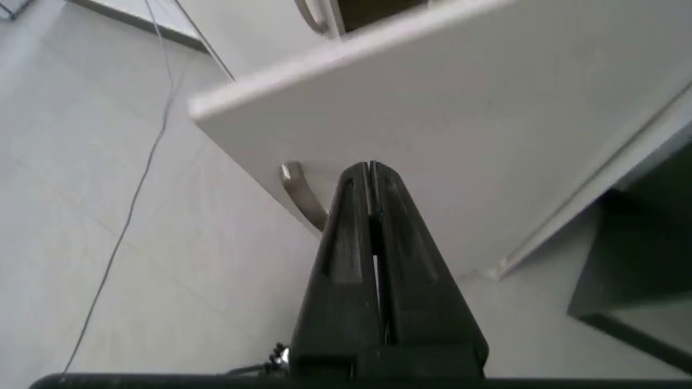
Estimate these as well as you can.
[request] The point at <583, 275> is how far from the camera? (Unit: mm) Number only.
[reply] 806
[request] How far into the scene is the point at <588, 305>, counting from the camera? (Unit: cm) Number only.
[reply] 72.0
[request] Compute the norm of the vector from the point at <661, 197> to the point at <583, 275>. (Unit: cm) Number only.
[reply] 24.1
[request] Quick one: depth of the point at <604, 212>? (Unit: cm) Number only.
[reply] 87.1
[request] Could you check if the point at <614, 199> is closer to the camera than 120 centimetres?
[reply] Yep.
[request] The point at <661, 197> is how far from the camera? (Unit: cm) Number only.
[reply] 65.3
